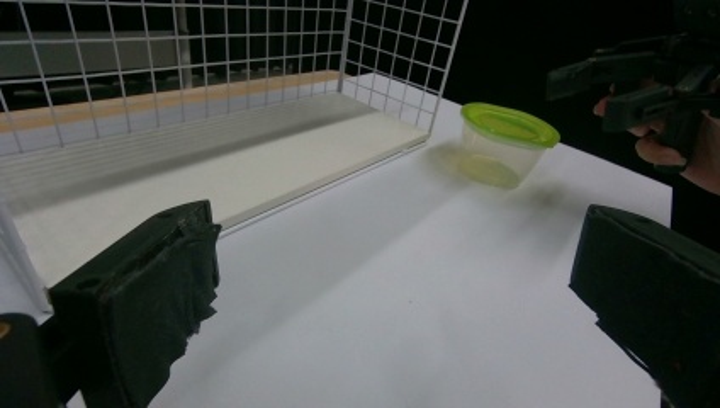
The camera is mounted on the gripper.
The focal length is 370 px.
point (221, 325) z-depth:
20 centimeters
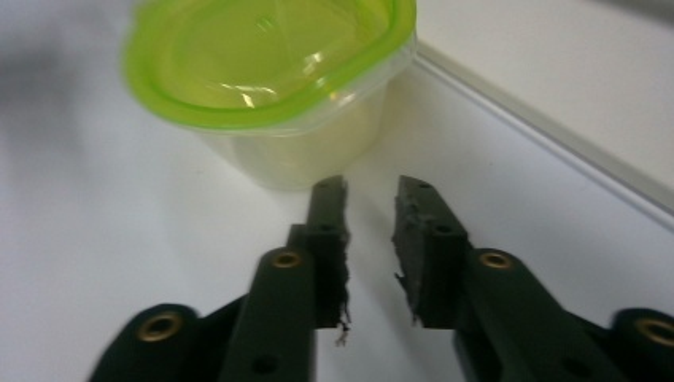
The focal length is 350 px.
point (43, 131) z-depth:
21 centimeters
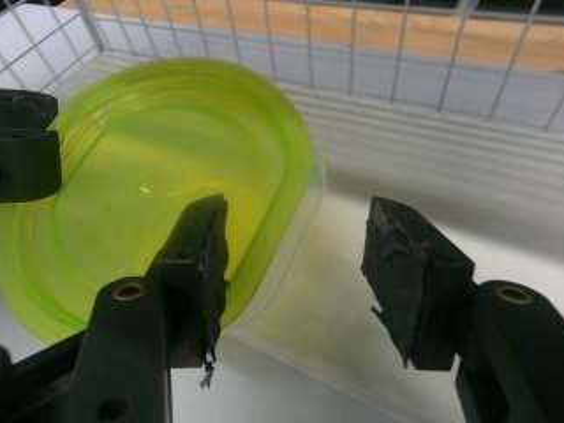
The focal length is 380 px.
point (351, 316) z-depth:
15 centimeters
